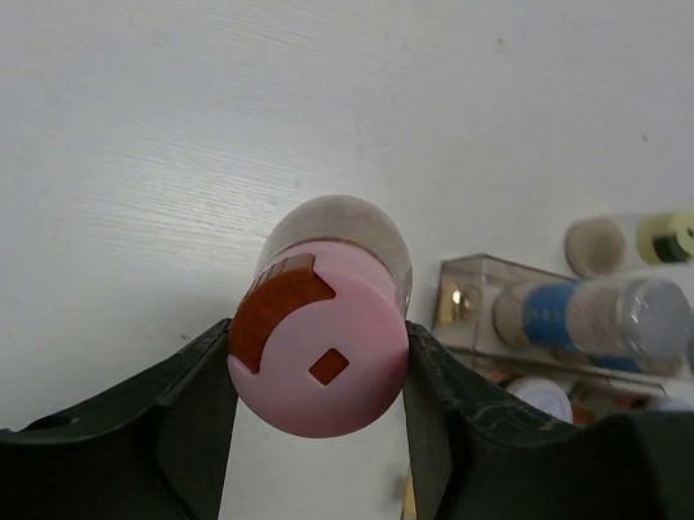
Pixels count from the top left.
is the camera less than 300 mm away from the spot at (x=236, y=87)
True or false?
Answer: False
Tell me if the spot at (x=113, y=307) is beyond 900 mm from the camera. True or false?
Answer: False
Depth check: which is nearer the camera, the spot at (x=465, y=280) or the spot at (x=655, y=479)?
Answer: The spot at (x=655, y=479)
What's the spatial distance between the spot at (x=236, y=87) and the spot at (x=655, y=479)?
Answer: 417 mm
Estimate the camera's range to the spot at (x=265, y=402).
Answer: 130 mm
